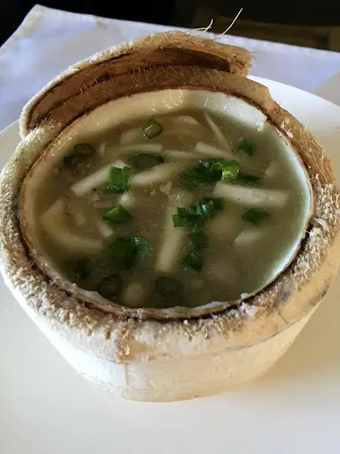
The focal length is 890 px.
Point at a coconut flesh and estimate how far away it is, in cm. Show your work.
Position in the image: (224, 191)
Edge pixels: (22, 199), (306, 175)
Apparent span = sqrt((306 - 22)**2 + (199 - 175)**2) = 285 px
Physical span ~ 10.6 cm
Depth = focal length * physical span / apparent span = 890 * 10.6 / 285 = 33.1 cm
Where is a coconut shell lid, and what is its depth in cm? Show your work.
Position in the image: (127, 65)
Edge pixels: (26, 105), (247, 50)
Apparent span = sqrt((247 - 26)**2 + (105 - 50)**2) = 228 px
Physical span ~ 8.8 cm
Depth = focal length * physical span / apparent span = 890 * 8.8 / 228 = 34.4 cm
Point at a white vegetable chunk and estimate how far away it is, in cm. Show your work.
Position in the image: (172, 238)
Edge pixels: (164, 272), (181, 193)
Apparent span = sqrt((181 - 164)**2 + (272 - 193)**2) = 81 px
Physical span ~ 2.8 cm
Depth = focal length * physical span / apparent span = 890 * 2.8 / 81 = 30.8 cm
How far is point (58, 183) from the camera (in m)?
0.333
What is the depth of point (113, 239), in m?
0.315
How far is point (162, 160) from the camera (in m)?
0.342
